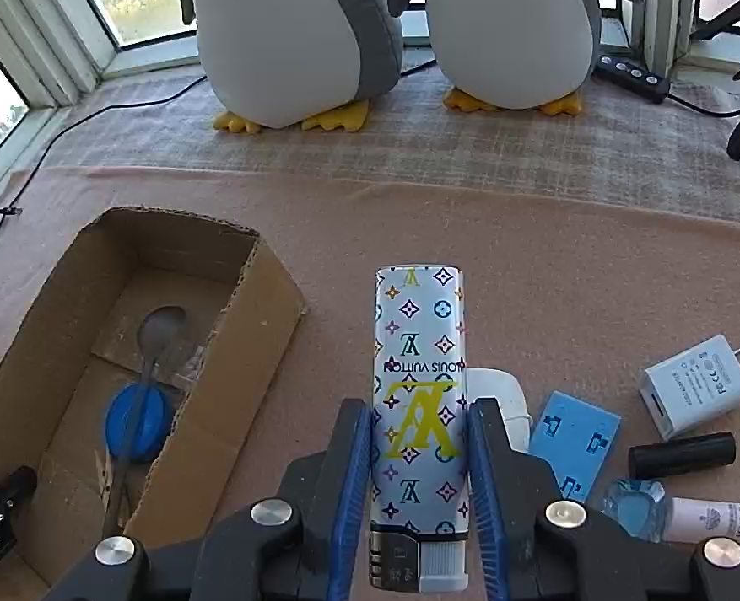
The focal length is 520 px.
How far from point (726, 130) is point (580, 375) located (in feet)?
0.74

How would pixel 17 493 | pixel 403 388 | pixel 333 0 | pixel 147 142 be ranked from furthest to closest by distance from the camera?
pixel 147 142, pixel 333 0, pixel 17 493, pixel 403 388

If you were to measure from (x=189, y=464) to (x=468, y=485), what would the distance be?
16.3cm

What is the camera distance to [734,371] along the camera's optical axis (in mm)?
199

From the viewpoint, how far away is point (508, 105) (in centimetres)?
35.3

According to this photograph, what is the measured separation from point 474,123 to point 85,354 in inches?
13.13

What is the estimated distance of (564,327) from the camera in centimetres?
26.2

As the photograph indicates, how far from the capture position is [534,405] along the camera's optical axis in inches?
9.66

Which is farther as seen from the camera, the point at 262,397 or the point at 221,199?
the point at 221,199

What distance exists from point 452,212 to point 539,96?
0.370 ft

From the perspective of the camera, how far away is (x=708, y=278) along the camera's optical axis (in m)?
0.25

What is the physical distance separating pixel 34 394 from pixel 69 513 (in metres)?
0.09

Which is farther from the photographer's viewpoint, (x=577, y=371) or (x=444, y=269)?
(x=577, y=371)

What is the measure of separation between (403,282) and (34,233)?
50.1 centimetres

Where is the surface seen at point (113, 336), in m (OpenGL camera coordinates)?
(-0.183, -0.027, -0.340)

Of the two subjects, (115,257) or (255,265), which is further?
(115,257)

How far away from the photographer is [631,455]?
208 millimetres

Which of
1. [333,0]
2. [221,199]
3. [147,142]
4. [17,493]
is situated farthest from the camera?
[147,142]

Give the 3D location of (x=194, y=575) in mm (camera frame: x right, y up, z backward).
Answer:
(-28, -43, -70)

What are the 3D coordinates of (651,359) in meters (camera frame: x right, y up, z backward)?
(0.143, -0.032, -0.238)

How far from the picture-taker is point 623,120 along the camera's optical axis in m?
0.33

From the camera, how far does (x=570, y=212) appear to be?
0.980 ft

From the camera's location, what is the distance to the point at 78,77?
595mm
